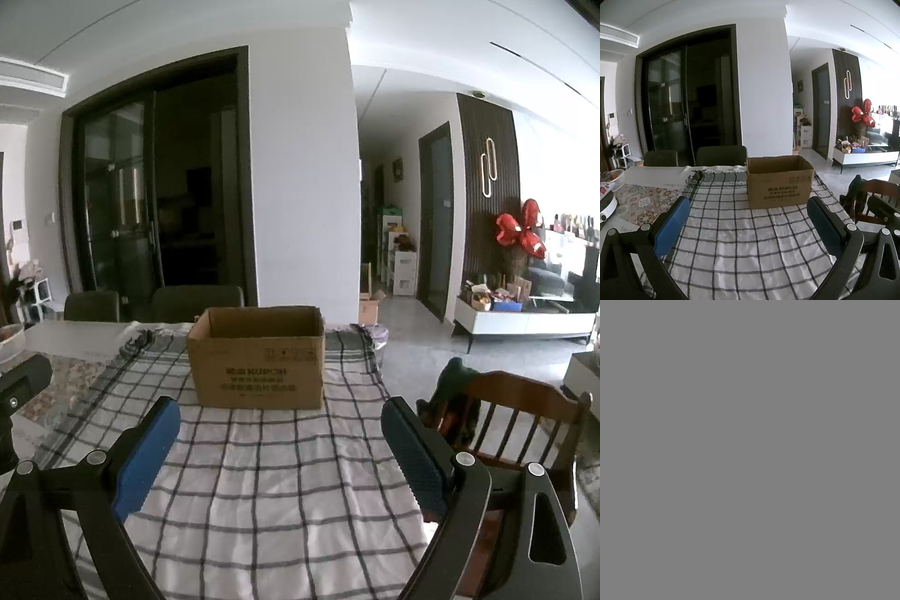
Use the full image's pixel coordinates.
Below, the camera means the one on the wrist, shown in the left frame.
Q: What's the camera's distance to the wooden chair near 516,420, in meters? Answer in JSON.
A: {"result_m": 0.421}
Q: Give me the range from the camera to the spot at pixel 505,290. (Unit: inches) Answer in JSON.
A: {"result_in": 82.2}
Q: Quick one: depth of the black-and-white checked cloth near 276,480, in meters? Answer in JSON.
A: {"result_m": 0.341}
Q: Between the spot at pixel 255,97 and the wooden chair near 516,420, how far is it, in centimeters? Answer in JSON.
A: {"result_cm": 180.6}
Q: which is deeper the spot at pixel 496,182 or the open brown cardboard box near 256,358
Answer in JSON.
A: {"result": "spot at pixel 496,182"}
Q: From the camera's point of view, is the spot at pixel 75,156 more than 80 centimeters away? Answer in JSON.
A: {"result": true}
